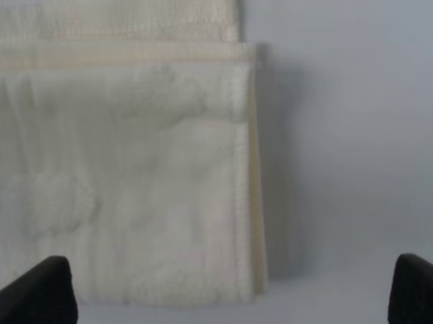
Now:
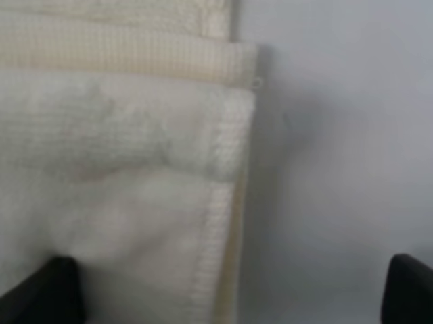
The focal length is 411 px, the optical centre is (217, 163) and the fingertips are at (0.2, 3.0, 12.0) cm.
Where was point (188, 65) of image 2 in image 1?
[214, 56]
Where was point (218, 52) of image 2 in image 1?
[231, 48]
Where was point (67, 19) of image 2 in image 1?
[147, 41]
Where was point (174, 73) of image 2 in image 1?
[207, 60]
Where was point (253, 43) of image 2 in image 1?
[254, 41]
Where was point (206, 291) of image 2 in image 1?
[242, 200]
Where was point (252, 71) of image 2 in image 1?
[254, 57]
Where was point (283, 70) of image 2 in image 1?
[276, 56]
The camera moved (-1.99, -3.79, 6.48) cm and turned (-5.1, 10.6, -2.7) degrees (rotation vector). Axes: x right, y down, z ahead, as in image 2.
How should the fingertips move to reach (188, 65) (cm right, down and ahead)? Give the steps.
In image 1: (214, 56)
Lens distortion: small
Corrected for the turn = (214, 56) rotated by (5.1, -10.6, 2.7) degrees = (142, 12)
Parallax in y = 12 - 65 = -53 px
Pixels from centre = 12 - 163 = -151 px
Depth = (focal length * move down - pixels from centre * move ahead) / parallax = (411 * (-3.79) - (-151) * 6.48) / (-53) = (-1557.69 - (-978.48)) / (-53) = -579.21 / (-53) = 10.9 cm
Right of the camera = (x - centre x) * depth / focal length = (188 - 217) * 10.9 / 411 = -0.8 cm
Down from the camera = (y - centre y) * depth / focal length = (65 - 163) * 10.9 / 411 = -2.6 cm
Offset = (right, down, depth) - fingertips = (-0.8, -2.6, 10.9) - (0.2, 3.0, 12.0) = (-1.0, -5.6, -1.1) cm
Between the fingers? no
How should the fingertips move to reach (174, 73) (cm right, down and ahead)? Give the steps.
In image 1: (207, 60)
Lens distortion: small
Corrected for the turn = (207, 60) rotated by (5.1, -10.6, 2.7) degrees = (134, 15)
Parallax in y = 15 - 73 = -58 px
Pixels from centre = 15 - 163 = -148 px
Depth = (focal length * move down - pixels from centre * move ahead) / parallax = (411 * (-3.79) - (-148) * 6.48) / (-58) = (-1557.69 - (-959.04)) / (-58) = -598.65 / (-58) = 10.3 cm
Right of the camera = (x - centre x) * depth / focal length = (174 - 217) * 10.3 / 411 = -1.1 cm
Down from the camera = (y - centre y) * depth / focal length = (73 - 163) * 10.3 / 411 = -2.3 cm
Offset = (right, down, depth) - fingertips = (-1.1, -2.3, 10.3) - (0.2, 3.0, 12.0) = (-1.3, -5.3, -1.7) cm
Between the fingers? no
